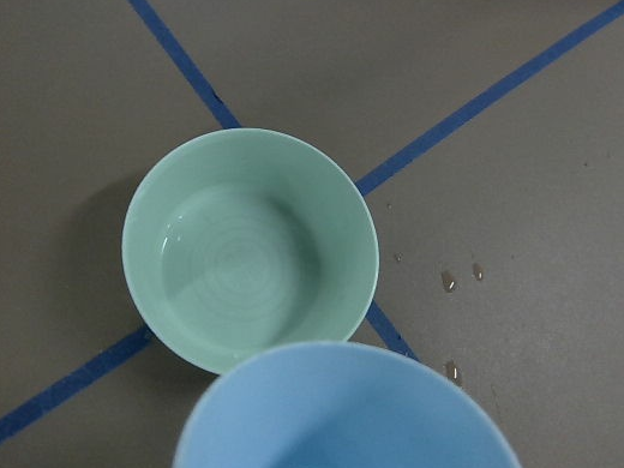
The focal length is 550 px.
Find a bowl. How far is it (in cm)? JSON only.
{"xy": [251, 246], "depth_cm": 29.6}
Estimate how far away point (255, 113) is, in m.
0.328
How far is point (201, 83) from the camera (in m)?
0.328
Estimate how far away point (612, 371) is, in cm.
31.7
